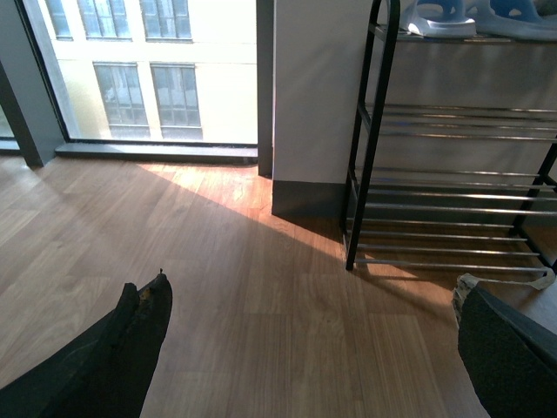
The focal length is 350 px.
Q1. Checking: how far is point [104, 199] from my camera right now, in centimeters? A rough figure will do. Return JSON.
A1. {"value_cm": 114}

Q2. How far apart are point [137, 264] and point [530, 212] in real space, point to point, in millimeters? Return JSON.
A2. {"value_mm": 1032}

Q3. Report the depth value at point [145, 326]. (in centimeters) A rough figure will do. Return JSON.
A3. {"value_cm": 8}

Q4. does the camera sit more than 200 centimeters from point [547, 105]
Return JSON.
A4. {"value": false}

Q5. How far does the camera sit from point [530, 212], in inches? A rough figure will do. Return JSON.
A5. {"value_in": 36}

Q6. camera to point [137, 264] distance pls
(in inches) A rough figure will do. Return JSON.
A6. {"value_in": 33}

